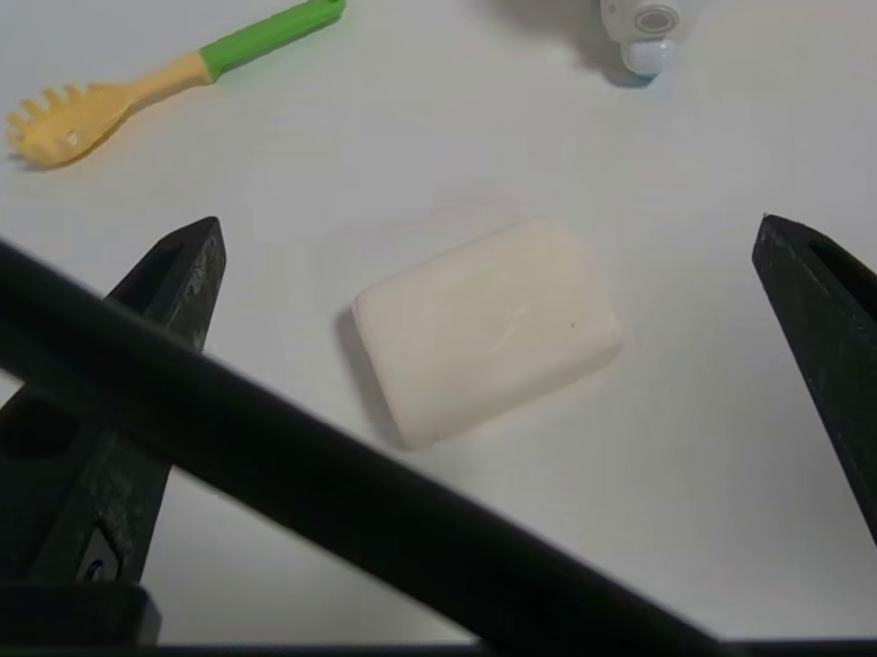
Input: Which word wrongly describes where the green handle is relative to the white soap bar, left or right?
Output: Right.
Input: If the green handle were exchanged with the white soap bar, would the green handle have to travel rightward in the camera's view?
Output: Yes.
Input: Reading the photo row by row from the top, which of the green handle or the white soap bar would you reach first?
Output: The green handle.
